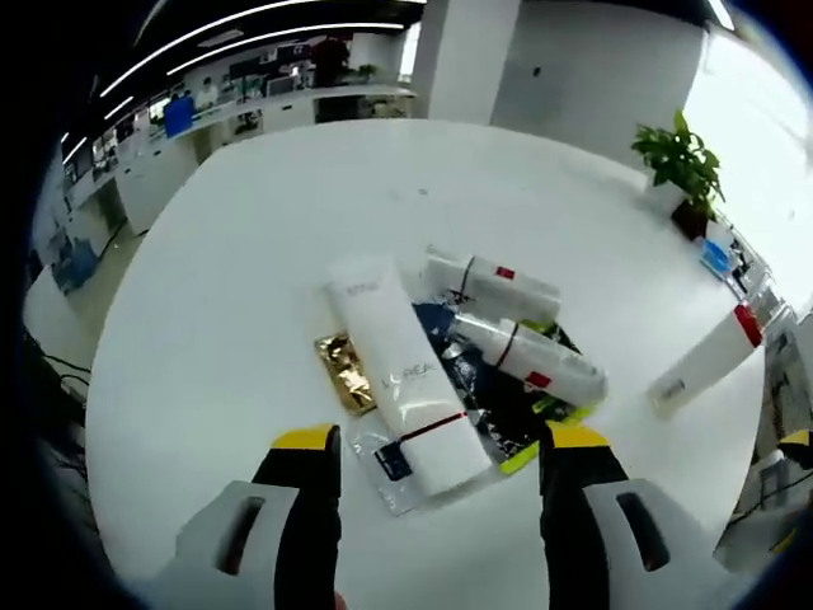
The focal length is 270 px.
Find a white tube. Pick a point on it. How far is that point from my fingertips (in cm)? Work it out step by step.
Where the fingertips would meet: at (427, 416), depth: about 12.4 cm
White tube: at (419, 403), depth: about 13.8 cm
Forward = object depth - fingertip depth = 13.8 - 12.4 = 1.4 cm
Right of the fingertips: about -0.4 cm
Down from the fingertips: about -0.2 cm
Total distance = sqrt(forward^2 + right^2 + down^2) = sqrt(1.4^2 + (-0.4)^2 + (-0.2)^2) = 1.5 cm
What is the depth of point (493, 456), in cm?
14.5
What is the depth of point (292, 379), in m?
0.162
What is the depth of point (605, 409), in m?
0.176
